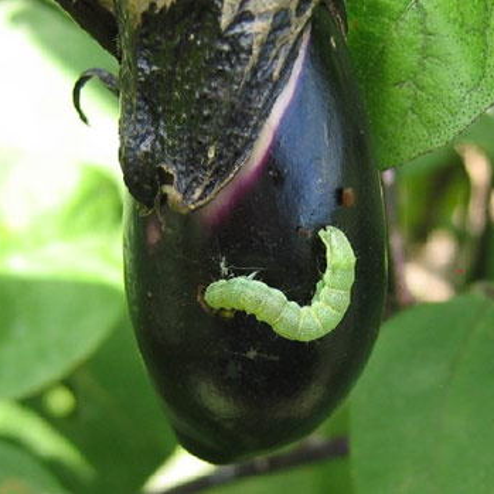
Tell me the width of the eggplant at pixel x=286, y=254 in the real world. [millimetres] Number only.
51
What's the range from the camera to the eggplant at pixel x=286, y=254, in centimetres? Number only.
33.9
